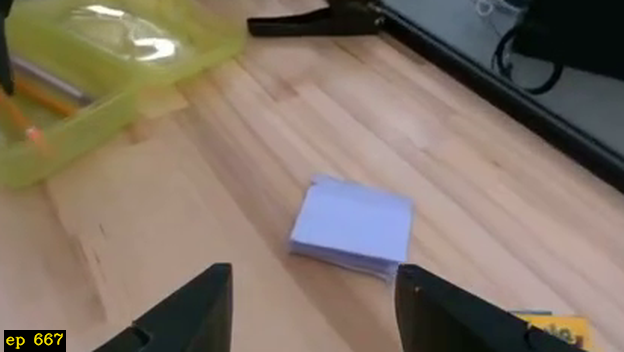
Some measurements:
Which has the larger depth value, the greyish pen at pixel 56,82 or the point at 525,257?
greyish pen at pixel 56,82
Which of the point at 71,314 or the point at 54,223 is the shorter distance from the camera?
point at 71,314
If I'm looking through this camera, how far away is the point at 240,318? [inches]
11.1
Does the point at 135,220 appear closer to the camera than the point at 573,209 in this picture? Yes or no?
yes
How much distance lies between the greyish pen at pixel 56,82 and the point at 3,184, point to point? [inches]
4.6
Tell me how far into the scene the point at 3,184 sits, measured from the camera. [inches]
13.1
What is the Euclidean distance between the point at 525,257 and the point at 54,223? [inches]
12.6
